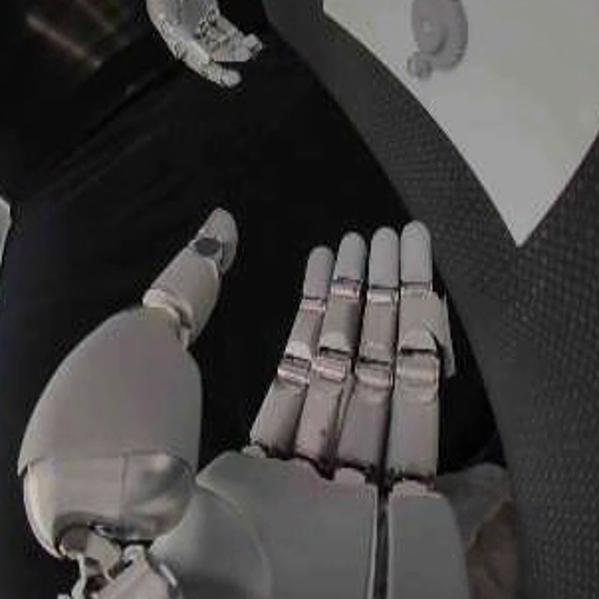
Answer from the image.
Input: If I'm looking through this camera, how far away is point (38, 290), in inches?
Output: 26 inches.
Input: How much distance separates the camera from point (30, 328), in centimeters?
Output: 61 centimeters.
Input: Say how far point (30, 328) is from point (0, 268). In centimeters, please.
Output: 62 centimeters.
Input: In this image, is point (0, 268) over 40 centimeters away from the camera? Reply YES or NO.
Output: YES.
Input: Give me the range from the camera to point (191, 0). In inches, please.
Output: 12 inches.
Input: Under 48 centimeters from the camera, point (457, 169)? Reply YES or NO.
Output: YES.
